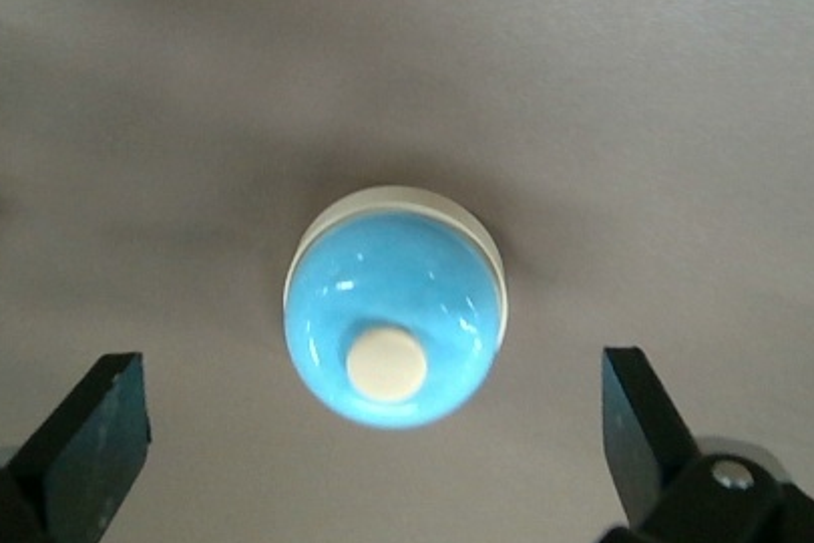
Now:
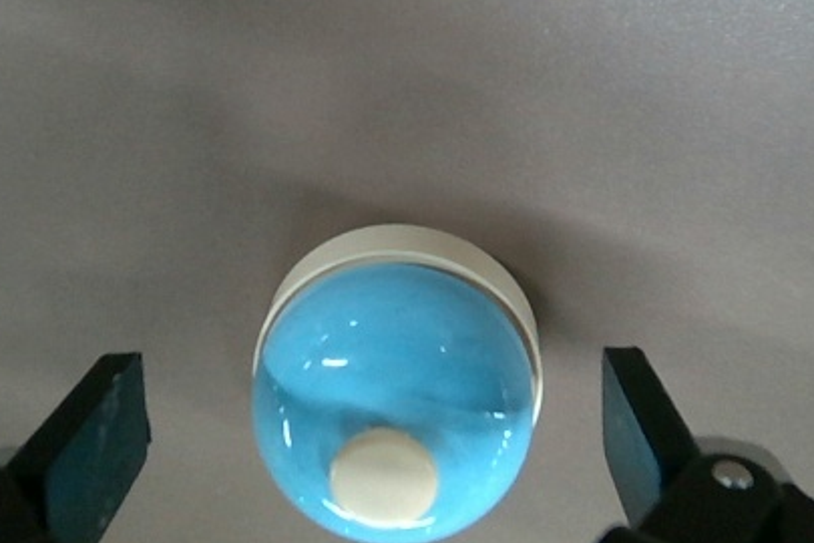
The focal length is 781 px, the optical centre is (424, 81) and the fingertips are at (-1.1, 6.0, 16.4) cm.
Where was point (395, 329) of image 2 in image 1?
[392, 260]
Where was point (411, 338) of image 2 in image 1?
[404, 267]
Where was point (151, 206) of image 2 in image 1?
[202, 175]
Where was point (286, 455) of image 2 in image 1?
[312, 357]
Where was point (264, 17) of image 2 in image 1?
[289, 27]
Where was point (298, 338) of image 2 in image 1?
[320, 268]
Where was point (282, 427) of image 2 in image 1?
[308, 337]
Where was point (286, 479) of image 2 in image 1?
[313, 376]
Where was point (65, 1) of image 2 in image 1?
[138, 17]
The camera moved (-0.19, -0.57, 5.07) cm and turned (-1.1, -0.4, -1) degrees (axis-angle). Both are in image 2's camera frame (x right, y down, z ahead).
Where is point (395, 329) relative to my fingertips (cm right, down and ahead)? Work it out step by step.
Match in image 1: (392, 260)
Lens distortion: small
With the camera's turn undone = (392, 260) rotated by (1.1, 0.4, 1) degrees = (395, 244)
Disparity in y = 244 - 329 = -85 px
Pixels from centre = 244 - 81 = 163 px
Depth = (focal length * move down - pixels from centre * move ahead) / disparity = (781 * (-0.57) - 163 * 5.07) / (-85) = (-445.17 - 826.41) / (-85) = -1271.58 / (-85) = 15.0 cm
Right of the camera = (x - centre x) * depth / focal length = (395 - 424) * 15.0 / 781 = -0.6 cm
Down from the camera = (y - centre y) * depth / focal length = (329 - 81) * 15.0 / 781 = 4.8 cm
From the fingertips = (right, down, depth) - fingertips = (-0.6, 4.8, 15.0) - (-1.1, 6.0, 16.4) = (0.5, -1.2, -1.4) cm
If I closed now, would that point be between the fingertips? maybe
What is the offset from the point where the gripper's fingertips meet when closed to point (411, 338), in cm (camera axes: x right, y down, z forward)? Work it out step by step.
Match in image 1: (404, 267)
Lens distortion: small
With the camera's turn undone = (404, 267) rotated by (1.1, 0.4, 1) degrees = (406, 251)
Disparity in y = 251 - 338 = -87 px
Pixels from centre = 251 - 81 = 170 px
Depth = (focal length * move down - pixels from centre * move ahead) / disparity = (781 * (-0.57) - 170 * 5.07) / (-87) = (-445.17 - 861.9) / (-87) = -1307.07 / (-87) = 15.0 cm
Right of the camera = (x - centre x) * depth / focal length = (411 - 424) * 15.0 / 781 = -0.2 cm
Down from the camera = (y - centre y) * depth / focal length = (338 - 81) * 15.0 / 781 = 4.9 cm
From the fingertips = (right, down, depth) - fingertips = (-0.2, 4.9, 15.0) - (-1.1, 6.0, 16.4) = (0.9, -1.1, -1.4) cm
If I closed now, would that point be between the fingertips? maybe
